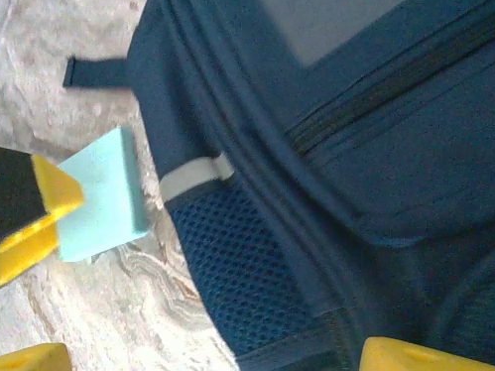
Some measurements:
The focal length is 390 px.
Q: Which side edge, right or left, would the zip at (389,84) leave the frame through if it took the longest horizontal path out?
A: left
Q: Would a person facing the camera need to reach to their right to get the student bag at (409,164)?
A: no
Q: If a printed copy of the photo were rotated by 180 degrees once, where would the zip at (389,84) be, right or left?
A: left
Q: Suppose the student bag at (409,164) gets nudged to the left in the picture; would it end up more centred?
A: yes
